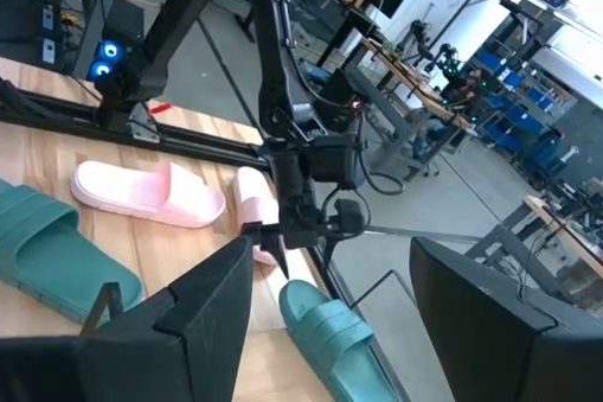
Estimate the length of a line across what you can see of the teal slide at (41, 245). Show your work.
True size ≈ 10.4 cm
Opposite edges: (19, 287), (64, 204)
Apparent size = √((64 - 19)² + (287 - 204)²) = 94 px
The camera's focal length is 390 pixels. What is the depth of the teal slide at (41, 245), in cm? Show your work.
Depth = focal length · true size / apparent size = 390 · 10.4 / 94 = 43.1 cm
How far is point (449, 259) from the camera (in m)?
0.088
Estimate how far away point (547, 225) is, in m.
2.724
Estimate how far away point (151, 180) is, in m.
0.649
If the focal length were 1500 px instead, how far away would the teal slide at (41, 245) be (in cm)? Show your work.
Depth = focal length · true size / apparent size = 1500 · 10.4 / 94 = 166.0 cm
